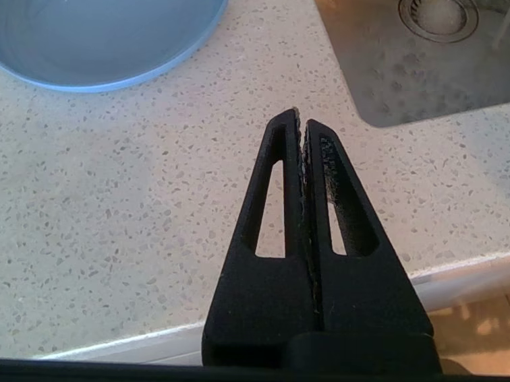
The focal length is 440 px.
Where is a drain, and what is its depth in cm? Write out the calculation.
Position in the image: (438, 10)
Edges: (399, 13), (477, 13)
Size in pixels = 477 - 399 = 78 px
Real size ~ 10.8 cm
Distance = focal length * real size / size in pixels = 440 * 10.8 / 78 = 60.9 cm
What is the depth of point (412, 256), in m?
0.262
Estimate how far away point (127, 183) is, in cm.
29.5
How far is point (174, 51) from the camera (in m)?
0.340
